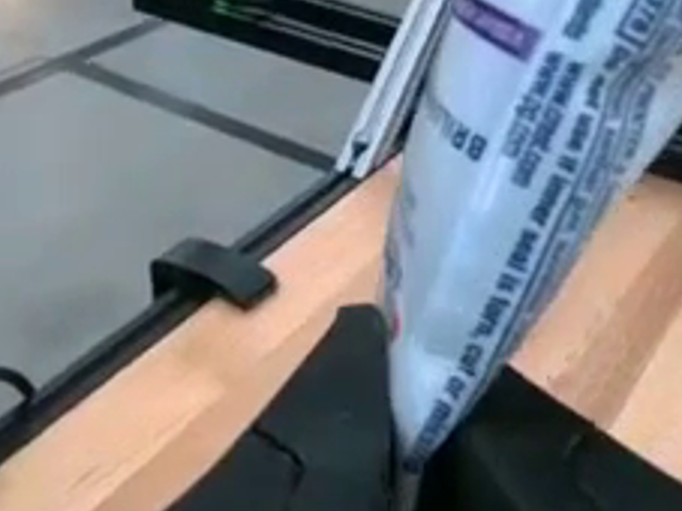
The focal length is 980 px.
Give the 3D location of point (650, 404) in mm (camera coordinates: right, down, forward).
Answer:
(130, 62, 425)

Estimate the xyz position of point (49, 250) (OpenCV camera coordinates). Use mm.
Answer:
(-580, -10, 1909)

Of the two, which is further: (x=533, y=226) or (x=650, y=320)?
(x=650, y=320)

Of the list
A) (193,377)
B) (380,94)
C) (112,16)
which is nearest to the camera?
(193,377)

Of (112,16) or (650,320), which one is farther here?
(112,16)

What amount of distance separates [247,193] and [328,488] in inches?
81.78

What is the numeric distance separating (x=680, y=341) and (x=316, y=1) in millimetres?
395

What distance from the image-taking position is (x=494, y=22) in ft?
0.23

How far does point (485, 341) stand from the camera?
7.8cm

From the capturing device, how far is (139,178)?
2.15m

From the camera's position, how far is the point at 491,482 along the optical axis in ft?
0.23

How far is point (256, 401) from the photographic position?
413 mm

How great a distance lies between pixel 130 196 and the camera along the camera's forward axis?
209.1cm

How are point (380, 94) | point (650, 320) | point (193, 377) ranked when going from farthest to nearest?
point (380, 94) > point (650, 320) > point (193, 377)

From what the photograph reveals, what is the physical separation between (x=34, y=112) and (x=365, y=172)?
6.547 ft

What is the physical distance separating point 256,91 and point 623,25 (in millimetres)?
2514

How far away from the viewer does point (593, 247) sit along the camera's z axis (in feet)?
1.70

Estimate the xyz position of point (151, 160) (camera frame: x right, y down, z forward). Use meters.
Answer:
(-0.437, -0.219, 2.214)

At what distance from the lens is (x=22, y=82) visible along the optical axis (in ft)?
8.24

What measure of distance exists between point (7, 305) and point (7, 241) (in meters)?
0.21

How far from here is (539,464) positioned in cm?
7.1

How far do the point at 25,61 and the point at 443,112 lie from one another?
2.73 metres
